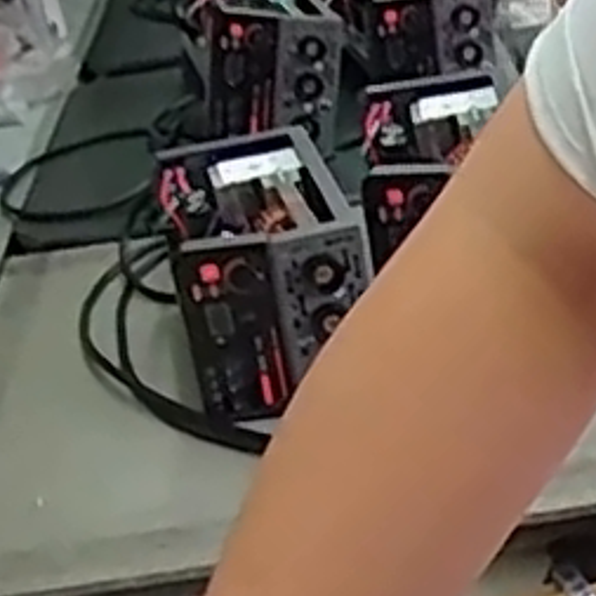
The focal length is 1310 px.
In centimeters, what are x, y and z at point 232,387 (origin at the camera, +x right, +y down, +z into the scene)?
(-5.2, 7.1, 104.0)

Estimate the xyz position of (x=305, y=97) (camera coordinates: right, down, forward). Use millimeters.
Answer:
(9, -229, 1526)

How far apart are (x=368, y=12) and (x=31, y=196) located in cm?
45.8

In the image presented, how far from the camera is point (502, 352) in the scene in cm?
35.8

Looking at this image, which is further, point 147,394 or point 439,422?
point 147,394

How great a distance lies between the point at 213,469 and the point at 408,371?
63.1 centimetres

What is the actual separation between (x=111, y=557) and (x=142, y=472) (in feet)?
0.333

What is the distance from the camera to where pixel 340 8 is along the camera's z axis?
1.670 metres

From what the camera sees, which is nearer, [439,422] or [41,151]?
[439,422]

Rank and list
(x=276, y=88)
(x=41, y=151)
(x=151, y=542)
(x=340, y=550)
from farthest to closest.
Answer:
1. (x=41, y=151)
2. (x=276, y=88)
3. (x=151, y=542)
4. (x=340, y=550)

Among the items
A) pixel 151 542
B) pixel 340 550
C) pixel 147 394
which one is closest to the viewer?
pixel 340 550

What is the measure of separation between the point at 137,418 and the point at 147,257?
0.318 meters

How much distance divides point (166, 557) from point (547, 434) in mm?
583

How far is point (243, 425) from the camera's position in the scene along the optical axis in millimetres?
1045

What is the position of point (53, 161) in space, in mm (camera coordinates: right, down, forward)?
(-311, -173, 1712)

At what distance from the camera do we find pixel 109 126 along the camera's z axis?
1822mm

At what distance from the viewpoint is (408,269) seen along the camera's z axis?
1.252 feet

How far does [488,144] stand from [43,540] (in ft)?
2.129

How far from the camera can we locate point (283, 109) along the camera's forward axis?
1.526m

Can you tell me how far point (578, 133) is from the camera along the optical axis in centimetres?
33.7

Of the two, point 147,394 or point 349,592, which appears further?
point 147,394

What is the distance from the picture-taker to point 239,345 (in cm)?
102.7

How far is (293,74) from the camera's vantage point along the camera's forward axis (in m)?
1.528
